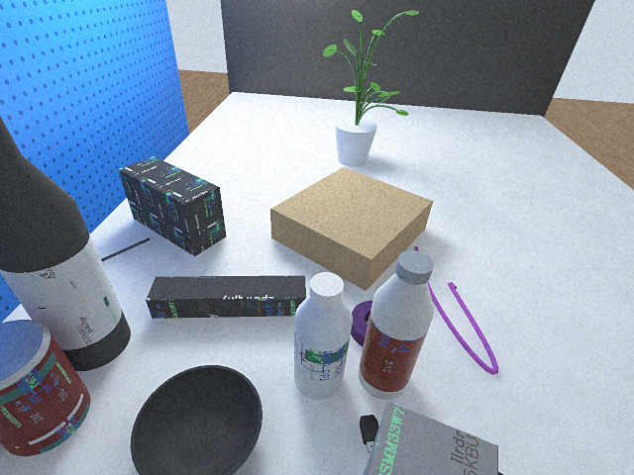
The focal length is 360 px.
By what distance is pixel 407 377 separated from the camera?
1.215 ft

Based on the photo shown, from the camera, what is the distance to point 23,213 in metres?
0.285

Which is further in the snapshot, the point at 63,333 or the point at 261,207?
the point at 261,207

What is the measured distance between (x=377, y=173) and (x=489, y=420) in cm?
55.6

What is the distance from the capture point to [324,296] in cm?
30.3

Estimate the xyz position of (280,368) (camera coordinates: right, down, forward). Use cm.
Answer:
(-4.2, 15.2, 41.1)

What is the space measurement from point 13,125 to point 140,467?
2.176 feet

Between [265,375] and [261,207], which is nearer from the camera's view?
[265,375]

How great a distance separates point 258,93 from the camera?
125.7 centimetres

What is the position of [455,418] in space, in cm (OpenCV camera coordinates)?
(14.6, 19.1, 37.5)

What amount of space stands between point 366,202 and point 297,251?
0.464 feet

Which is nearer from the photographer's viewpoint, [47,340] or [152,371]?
[47,340]

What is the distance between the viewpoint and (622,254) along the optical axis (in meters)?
0.615

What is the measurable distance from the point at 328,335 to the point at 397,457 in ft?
0.440

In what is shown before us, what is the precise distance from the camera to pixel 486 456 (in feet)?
0.645

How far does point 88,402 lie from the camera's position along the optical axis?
360 mm

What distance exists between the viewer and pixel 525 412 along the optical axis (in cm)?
38.4

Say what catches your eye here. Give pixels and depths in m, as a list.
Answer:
- box [174, 204]: 0.513 m
- bottle [397, 327]: 0.315 m
- can [37, 390]: 0.292 m
